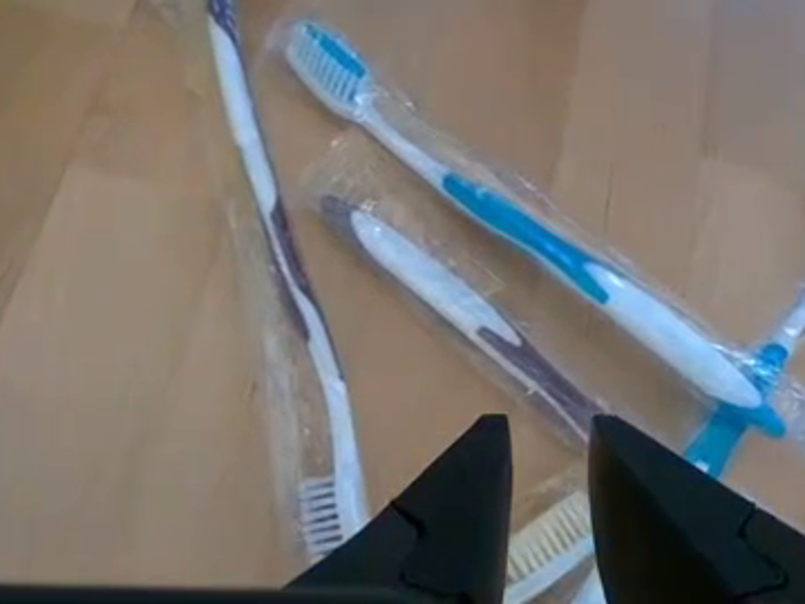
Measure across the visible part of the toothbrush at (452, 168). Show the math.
Physical span ≈ 17.5 cm
Opposite edges: (288, 35), (749, 408)
Span in pixels = √((749 − 288)² + (408 − 35)²) = 593 px
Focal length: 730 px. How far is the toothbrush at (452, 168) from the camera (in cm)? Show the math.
Distance from the camera = focal length × physical span ÷ span in pixels = 730 × 17.5 ÷ 593 = 21.5 cm
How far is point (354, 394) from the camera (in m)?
0.20
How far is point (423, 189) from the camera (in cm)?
22.0
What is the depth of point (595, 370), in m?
0.21
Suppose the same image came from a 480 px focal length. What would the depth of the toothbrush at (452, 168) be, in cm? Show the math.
Distance from the camera = focal length × physical span ÷ span in pixels = 480 × 17.5 ÷ 593 = 14.2 cm
